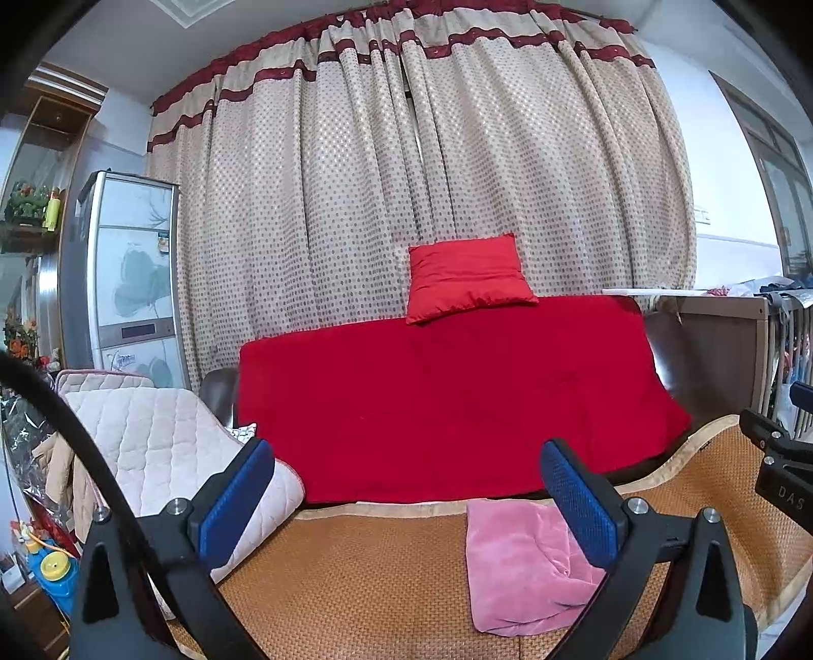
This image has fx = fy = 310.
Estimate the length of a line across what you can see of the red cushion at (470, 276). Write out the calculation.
Physical size: about 38.7 cm
Edge pixels: (409, 286), (521, 268)
Size in pixels = sqrt((521 - 409)^2 + (286 - 268)^2) = 113 px
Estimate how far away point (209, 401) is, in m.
1.096
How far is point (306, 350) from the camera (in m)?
0.982
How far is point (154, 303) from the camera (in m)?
1.015
